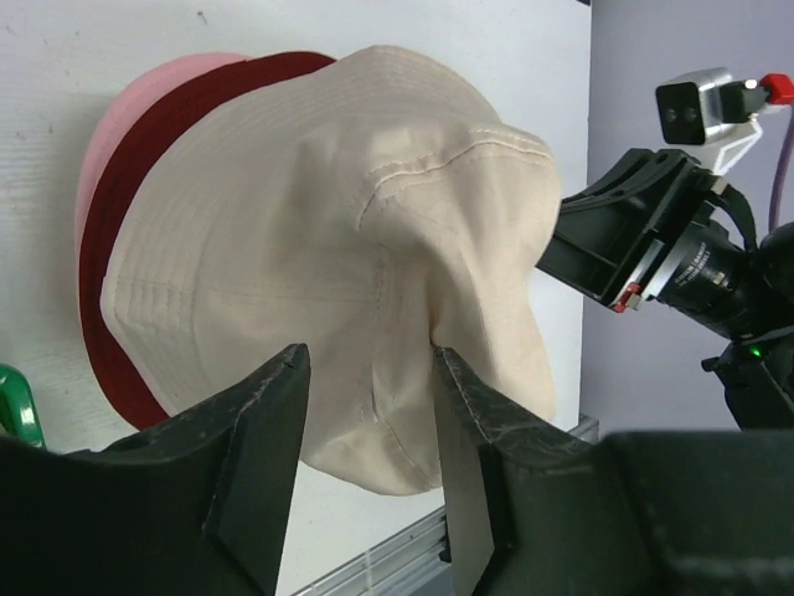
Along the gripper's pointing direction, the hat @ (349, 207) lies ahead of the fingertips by four centimetres.
